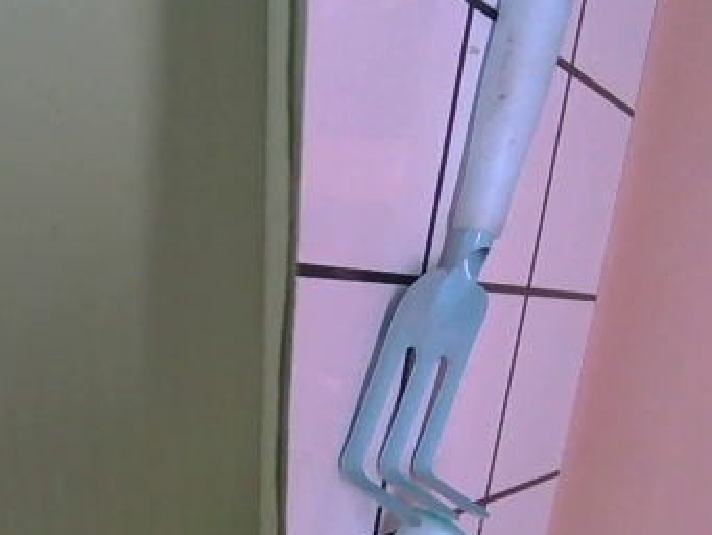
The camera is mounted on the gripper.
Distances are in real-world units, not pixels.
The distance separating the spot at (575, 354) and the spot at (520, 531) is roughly four inches.
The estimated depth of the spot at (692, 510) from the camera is nineteen inches.
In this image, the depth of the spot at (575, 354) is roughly eighteen inches.
